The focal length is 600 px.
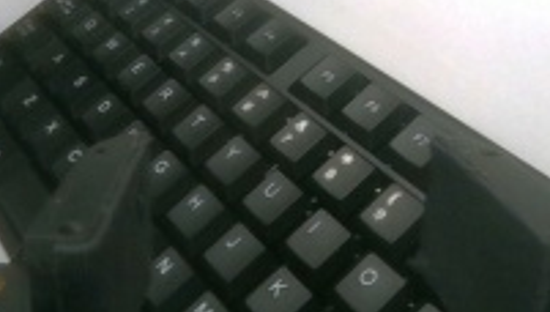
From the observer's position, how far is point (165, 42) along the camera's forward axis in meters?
0.218

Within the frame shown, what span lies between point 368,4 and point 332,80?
0.062 m

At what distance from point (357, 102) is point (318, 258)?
5.1 cm

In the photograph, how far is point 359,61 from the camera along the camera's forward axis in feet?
0.644

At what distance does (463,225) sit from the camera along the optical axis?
0.300 feet

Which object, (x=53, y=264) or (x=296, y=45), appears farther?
(x=296, y=45)

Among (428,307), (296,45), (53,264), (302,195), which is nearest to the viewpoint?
(53,264)

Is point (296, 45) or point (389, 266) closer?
point (389, 266)

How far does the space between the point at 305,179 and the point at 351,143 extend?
1.8 centimetres

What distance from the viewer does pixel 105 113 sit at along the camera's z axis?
0.207 meters

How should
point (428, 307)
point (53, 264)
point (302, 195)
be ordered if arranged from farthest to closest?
point (302, 195) → point (428, 307) → point (53, 264)

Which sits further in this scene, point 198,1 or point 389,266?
point 198,1

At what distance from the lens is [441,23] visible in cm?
22.4

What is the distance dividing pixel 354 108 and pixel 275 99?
2.6 cm

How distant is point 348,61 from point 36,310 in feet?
0.486

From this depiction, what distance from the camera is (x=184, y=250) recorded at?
17.4 cm

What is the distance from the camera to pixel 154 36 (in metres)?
0.221

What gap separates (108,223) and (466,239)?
52 millimetres

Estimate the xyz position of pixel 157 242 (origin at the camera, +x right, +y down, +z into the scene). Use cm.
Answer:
(-3.5, 2.6, 17.6)

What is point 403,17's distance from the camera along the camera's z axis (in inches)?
9.06

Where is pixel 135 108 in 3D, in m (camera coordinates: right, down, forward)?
(-0.050, -0.017, 0.210)

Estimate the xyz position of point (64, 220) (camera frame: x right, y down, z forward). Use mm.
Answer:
(-26, 8, 71)

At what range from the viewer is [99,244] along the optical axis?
0.068 metres
